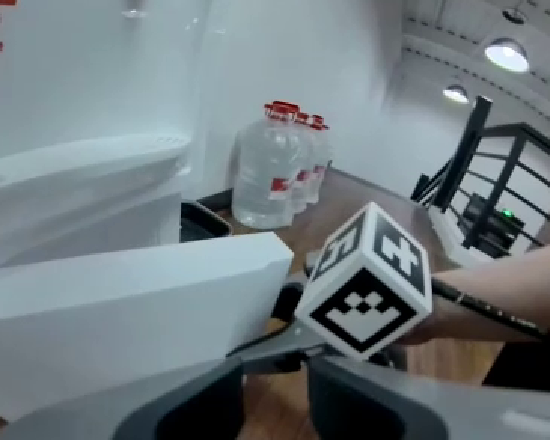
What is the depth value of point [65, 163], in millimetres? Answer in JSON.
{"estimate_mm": 102}
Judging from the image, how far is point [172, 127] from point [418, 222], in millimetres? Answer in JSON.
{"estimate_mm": 1980}
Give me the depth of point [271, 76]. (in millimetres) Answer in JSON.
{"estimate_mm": 971}
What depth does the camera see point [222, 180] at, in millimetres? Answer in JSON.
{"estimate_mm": 975}
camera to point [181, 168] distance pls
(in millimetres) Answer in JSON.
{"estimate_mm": 223}
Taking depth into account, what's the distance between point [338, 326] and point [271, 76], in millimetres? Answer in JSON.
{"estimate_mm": 1113}
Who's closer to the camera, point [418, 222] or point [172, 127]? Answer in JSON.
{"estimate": "point [172, 127]"}
